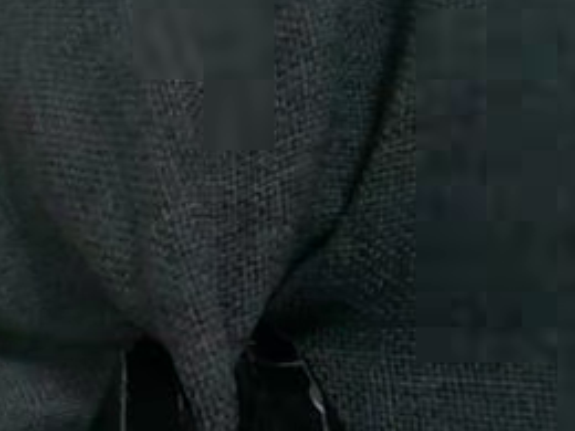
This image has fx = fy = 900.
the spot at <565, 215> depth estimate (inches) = 3.9
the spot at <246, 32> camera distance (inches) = 3.9
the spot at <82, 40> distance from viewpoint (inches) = 4.1
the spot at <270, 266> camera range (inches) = 3.6
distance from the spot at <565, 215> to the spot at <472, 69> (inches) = 0.7
